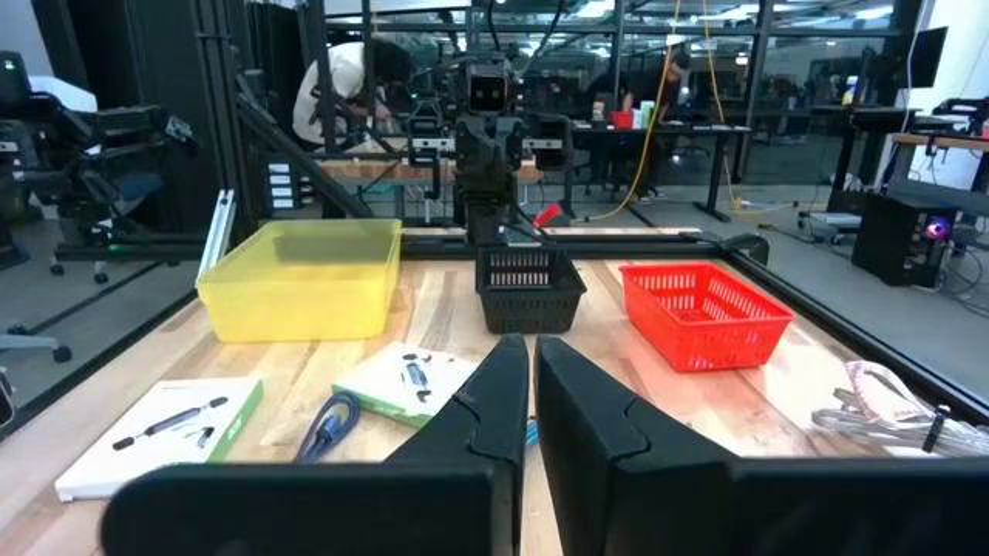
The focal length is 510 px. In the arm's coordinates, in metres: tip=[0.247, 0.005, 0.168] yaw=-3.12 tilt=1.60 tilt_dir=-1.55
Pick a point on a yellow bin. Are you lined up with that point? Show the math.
Yellow bin: at (297, 288)
Going straight down, the gripper lands: below the image
Offset right in the image ≈ -0.200 m
Offset up in the image ≈ 0.356 m
Image right, in the arm's axes = (cos(yaw), sin(yaw)) = (cos(-3.12), sin(-3.12)) = (-1.000, -0.022)
Image up, in the arm's axes = (-sin(yaw), cos(yaw)) = (0.022, -1.000)
Move = offset right × image right + offset up × image up = -0.200 × (-1.000, -0.022) + 0.356 × (0.022, -1.000) = (0.208, -0.352) m
Target = tip + move = (0.247, 0.005) + (0.208, -0.352) = (0.455, -0.347) m
Length of the move = √(0.208² + (-0.352)²) = 0.409 m
Lined up (within 0.02 m)? 0.409 ≥ 0.02, so no
